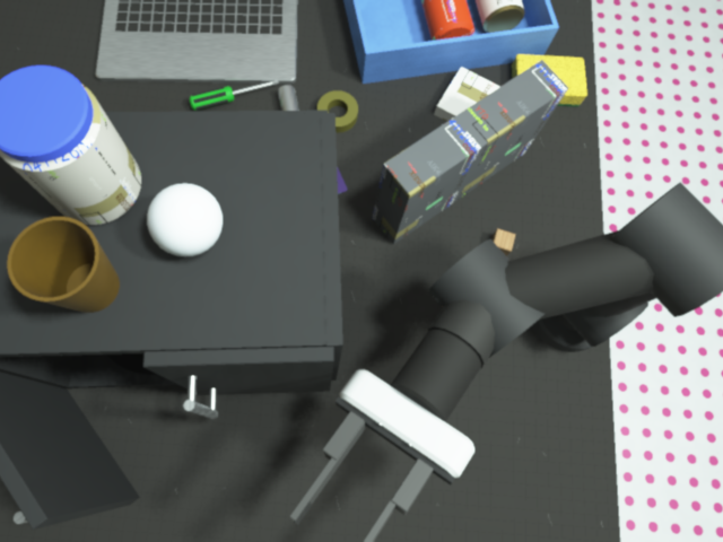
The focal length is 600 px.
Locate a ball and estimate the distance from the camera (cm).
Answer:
(184, 219), 51.9 cm

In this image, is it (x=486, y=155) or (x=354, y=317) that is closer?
(x=486, y=155)

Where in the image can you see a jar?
(61,143)

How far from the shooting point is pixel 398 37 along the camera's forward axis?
98.8 centimetres

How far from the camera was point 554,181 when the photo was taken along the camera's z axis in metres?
0.93

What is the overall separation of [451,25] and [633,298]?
1.680 ft

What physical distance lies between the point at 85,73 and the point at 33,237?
1.804ft

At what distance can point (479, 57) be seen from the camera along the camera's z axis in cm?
95.7

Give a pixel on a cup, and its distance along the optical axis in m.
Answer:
(62, 265), 0.542 m

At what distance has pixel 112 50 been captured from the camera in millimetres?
938

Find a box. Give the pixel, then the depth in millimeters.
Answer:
(464, 151), 740 millimeters

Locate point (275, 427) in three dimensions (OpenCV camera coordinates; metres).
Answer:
(-0.115, 0.208, 0.799)

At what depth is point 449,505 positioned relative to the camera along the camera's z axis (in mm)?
785

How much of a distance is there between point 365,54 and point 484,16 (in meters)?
0.22

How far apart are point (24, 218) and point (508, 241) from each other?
61.1cm

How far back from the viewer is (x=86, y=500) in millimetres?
601

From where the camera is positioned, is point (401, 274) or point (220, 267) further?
point (401, 274)

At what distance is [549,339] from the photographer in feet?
2.73

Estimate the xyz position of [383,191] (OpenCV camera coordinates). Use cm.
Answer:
(2.9, -10.4, 78.7)

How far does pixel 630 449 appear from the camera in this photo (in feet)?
4.72

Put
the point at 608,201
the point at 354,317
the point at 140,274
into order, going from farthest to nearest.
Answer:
the point at 608,201 > the point at 354,317 > the point at 140,274
